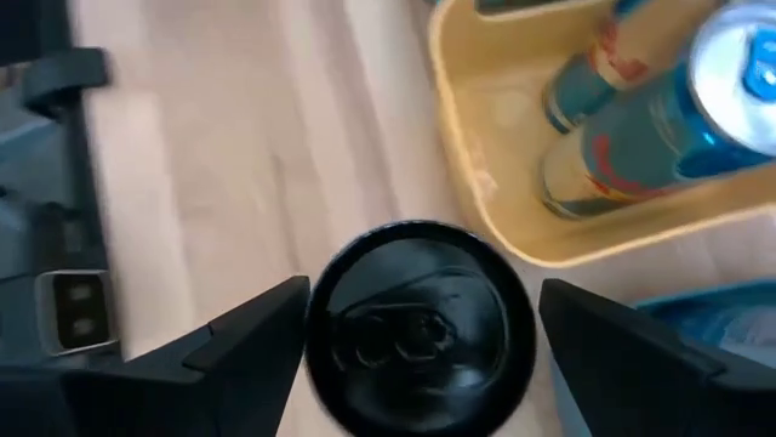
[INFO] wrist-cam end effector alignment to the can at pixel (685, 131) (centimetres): 9.0 to the right, 3.8 up
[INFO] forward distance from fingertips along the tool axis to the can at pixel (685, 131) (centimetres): 3.7
